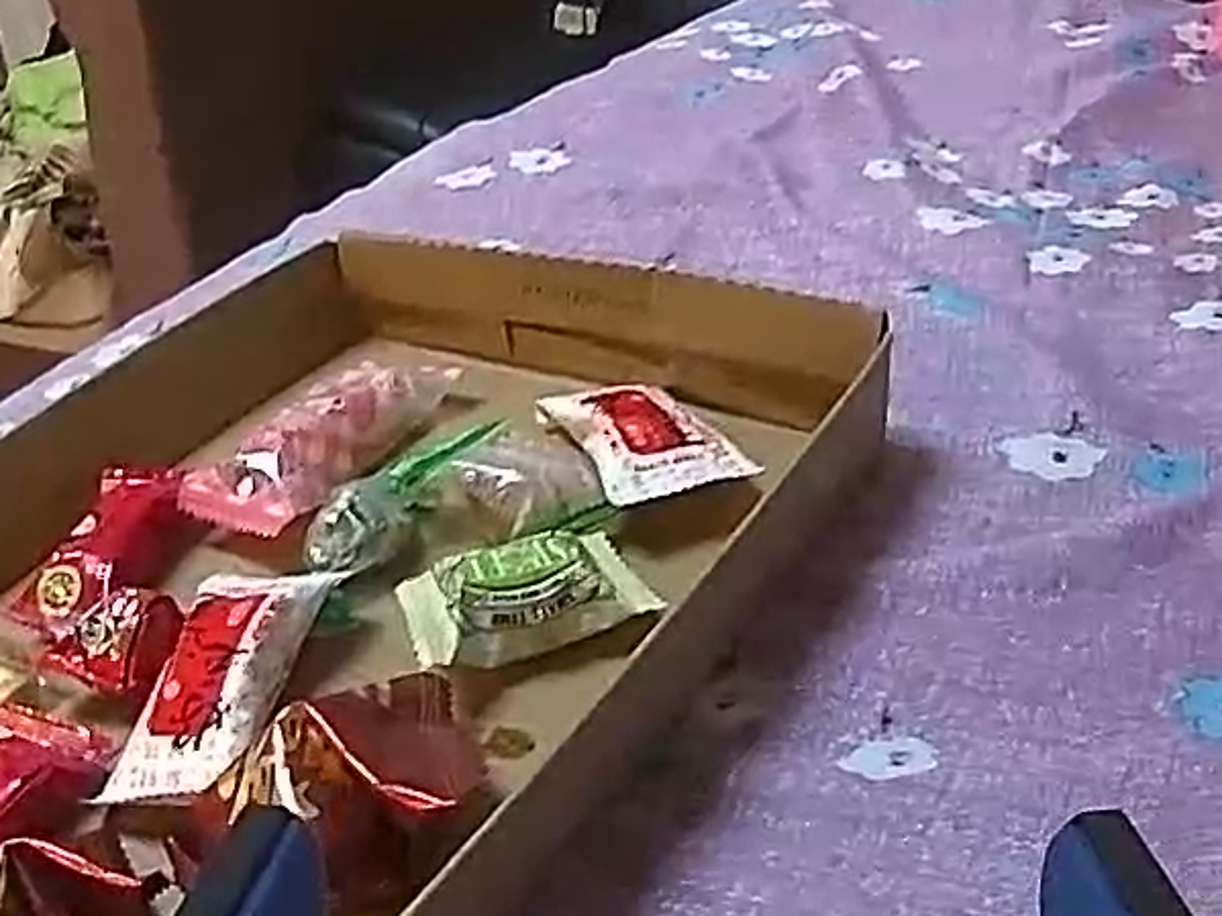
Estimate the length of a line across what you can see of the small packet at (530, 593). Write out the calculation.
Real size ≈ 5.2 cm
Opposite edges: (411, 631), (627, 564)
Apparent size = √((627 − 411)² + (631 − 564)²) = 226 px
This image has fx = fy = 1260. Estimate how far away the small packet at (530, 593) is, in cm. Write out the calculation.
Distance = focal length × real size ÷ apparent size = 1260 × 5.2 ÷ 226 = 29.0 cm
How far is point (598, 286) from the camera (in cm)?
36.8
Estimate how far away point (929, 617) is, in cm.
28.4
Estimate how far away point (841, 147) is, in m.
0.525
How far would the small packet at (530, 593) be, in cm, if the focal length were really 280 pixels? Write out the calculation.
Distance = focal length × real size ÷ apparent size = 280 × 5.2 ÷ 226 = 6.4 cm
